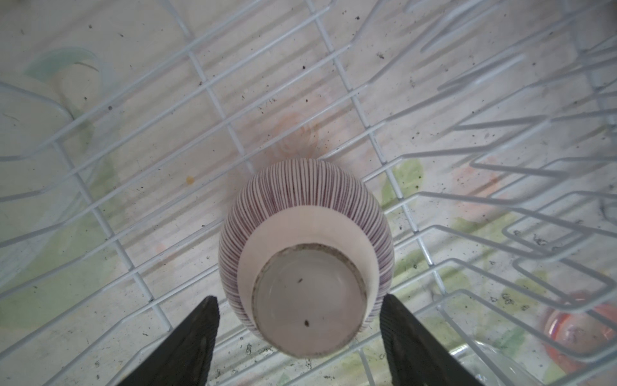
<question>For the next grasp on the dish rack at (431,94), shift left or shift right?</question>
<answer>right</answer>
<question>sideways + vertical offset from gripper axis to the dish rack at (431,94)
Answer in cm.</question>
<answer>10.2 to the right / 7.2 up</answer>
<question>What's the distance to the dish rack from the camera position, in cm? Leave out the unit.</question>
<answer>16.6</answer>
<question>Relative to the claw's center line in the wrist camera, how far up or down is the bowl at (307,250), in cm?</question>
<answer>2.6 up</answer>
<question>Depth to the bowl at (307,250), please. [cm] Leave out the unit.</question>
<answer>8.9</answer>
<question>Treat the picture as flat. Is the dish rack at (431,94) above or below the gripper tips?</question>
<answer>above</answer>
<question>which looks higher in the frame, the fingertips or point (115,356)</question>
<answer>the fingertips</answer>
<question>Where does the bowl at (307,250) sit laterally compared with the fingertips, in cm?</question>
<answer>0.4 to the right</answer>
